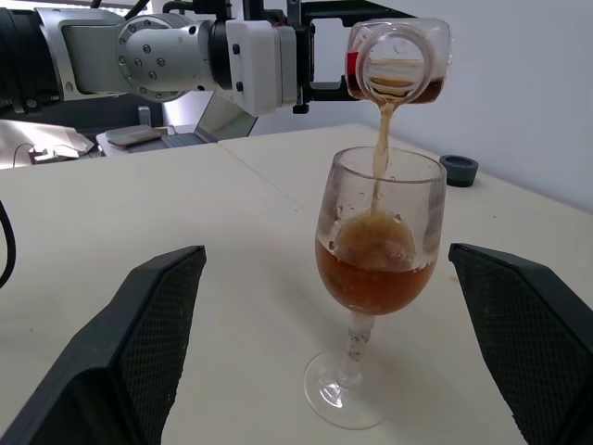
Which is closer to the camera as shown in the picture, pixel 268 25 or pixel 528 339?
pixel 528 339

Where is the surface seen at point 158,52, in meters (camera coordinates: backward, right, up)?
(-0.240, -0.089, 0.114)

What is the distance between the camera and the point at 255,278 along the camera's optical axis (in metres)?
0.365

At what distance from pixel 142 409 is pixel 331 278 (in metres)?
0.147

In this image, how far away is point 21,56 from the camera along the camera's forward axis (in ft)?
0.738

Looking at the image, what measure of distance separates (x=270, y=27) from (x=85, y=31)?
132mm

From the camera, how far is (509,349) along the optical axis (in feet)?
0.251

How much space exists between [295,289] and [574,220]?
444mm

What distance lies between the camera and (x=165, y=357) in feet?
0.240

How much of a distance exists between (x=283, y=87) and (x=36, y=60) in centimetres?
16.3

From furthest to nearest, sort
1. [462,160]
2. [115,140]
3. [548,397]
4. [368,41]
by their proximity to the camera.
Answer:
[115,140] > [462,160] > [368,41] > [548,397]

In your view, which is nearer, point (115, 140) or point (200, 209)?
point (200, 209)

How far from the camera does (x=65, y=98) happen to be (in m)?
0.249

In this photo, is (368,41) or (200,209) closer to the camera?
(368,41)

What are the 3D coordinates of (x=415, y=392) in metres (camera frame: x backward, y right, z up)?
(-0.262, 0.089, -0.122)

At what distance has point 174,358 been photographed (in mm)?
78

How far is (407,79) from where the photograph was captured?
0.181 meters

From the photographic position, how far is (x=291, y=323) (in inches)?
12.42

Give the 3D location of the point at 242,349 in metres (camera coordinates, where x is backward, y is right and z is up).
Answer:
(-0.287, -0.040, -0.099)

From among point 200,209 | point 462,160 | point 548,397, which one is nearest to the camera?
point 548,397

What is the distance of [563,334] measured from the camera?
6.2 cm

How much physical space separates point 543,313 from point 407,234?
0.116 metres
